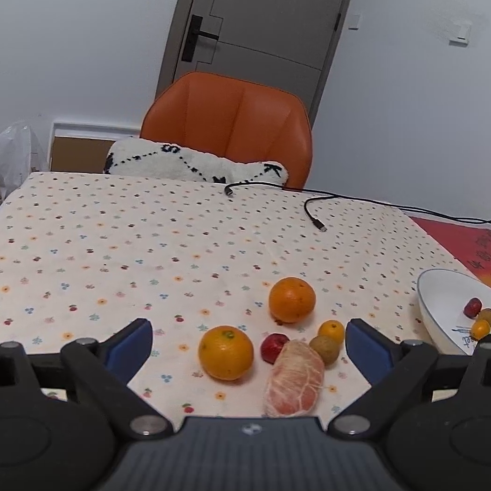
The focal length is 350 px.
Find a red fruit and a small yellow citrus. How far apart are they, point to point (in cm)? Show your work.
Red fruit: at (274, 347), depth ≈ 25.7 cm
Small yellow citrus: at (331, 332), depth ≈ 28.3 cm
Offset in the image plane ≈ 5.1 cm
Depth offset = 28.3 - 25.7 = 2.6 cm
Distance = √(offset in the image plane² + depth offset²) = √(5.1² + 2.6²) = 5.7 cm
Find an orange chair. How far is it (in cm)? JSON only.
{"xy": [229, 125], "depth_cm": 96.8}
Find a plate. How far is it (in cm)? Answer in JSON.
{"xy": [441, 302], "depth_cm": 38.7}
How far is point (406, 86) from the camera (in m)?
1.25
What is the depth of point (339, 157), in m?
1.67
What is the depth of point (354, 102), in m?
1.57
